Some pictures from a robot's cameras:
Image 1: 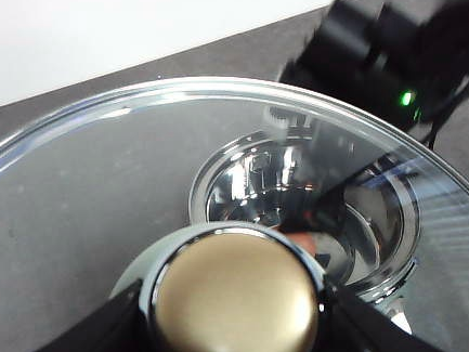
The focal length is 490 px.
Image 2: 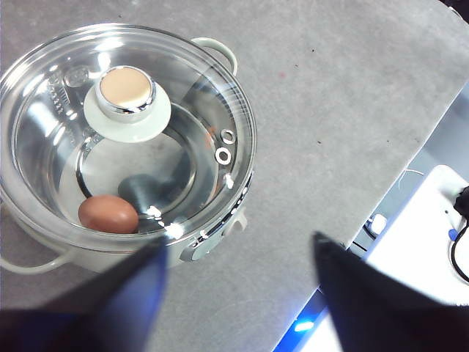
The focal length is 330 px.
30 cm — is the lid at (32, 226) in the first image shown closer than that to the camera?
Nope.
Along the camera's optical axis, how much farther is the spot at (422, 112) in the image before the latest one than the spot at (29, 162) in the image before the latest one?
Roughly 15.7 cm.
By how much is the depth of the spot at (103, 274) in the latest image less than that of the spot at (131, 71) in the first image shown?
80.0 cm.
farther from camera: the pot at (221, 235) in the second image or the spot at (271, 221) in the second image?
The spot at (271, 221) in the second image.
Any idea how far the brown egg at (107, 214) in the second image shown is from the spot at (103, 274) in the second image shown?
Roughly 24.2 cm.
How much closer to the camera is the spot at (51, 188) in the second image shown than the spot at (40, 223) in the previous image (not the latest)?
31.2 cm.
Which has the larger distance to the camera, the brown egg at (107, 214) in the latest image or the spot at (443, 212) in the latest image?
The spot at (443, 212) in the latest image.
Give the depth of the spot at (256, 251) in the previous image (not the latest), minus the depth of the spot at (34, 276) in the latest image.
-26.0 cm.
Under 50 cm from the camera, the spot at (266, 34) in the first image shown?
Nope.
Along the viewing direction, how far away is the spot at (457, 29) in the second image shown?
Roughly 70.8 cm.
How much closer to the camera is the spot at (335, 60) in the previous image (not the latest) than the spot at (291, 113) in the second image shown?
16.6 cm.
